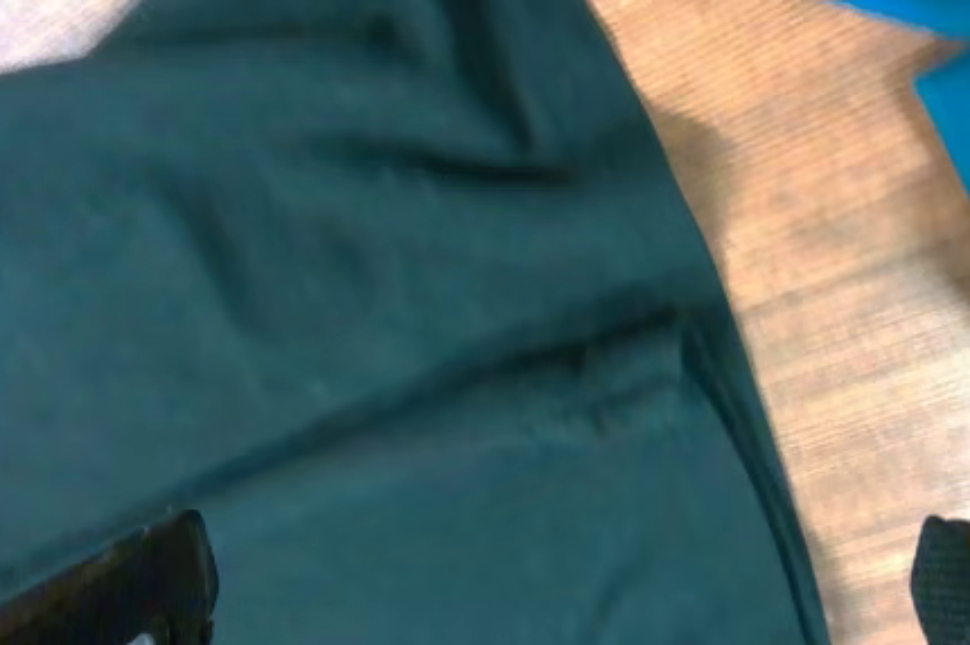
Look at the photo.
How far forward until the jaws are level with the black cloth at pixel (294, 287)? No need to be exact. 0.13 metres
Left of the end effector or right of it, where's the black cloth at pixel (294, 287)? Left
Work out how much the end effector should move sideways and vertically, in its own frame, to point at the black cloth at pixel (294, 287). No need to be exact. 0.09 metres left; 0.02 metres down
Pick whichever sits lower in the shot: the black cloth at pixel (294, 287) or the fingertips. The fingertips
